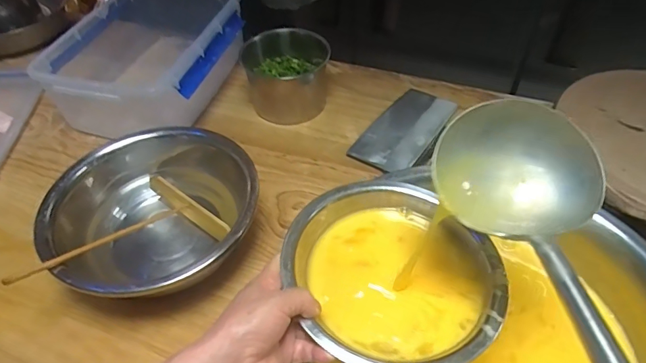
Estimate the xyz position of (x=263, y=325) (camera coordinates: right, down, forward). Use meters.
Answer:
(-0.043, 0.103, 0.315)

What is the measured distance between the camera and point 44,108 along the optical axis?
2.913 ft

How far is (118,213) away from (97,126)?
1.069 feet

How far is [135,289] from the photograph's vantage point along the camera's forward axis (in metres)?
0.485

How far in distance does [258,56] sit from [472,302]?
23.39 inches

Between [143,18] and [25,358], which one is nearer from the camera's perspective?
[25,358]

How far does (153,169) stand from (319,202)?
38.9 centimetres

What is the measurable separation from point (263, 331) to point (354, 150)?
483 millimetres

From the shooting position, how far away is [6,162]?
0.789 m

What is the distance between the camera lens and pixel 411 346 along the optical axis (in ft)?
1.183

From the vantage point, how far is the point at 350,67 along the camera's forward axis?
926 mm

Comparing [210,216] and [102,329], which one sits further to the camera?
[210,216]

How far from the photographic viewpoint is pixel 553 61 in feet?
4.897

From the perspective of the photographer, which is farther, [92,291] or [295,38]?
[295,38]

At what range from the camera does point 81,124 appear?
2.841 feet

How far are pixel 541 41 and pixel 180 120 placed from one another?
49.32 inches

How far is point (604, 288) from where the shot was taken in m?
0.491

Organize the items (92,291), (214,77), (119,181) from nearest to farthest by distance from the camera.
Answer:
1. (92,291)
2. (119,181)
3. (214,77)

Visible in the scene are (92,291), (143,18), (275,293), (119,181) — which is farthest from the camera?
(143,18)

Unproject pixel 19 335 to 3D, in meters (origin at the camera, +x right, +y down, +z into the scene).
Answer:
(-0.385, 0.196, 0.558)

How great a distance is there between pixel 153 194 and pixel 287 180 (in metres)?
0.213

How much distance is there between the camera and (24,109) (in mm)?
905

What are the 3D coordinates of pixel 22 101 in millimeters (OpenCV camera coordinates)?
(-611, -163, 894)
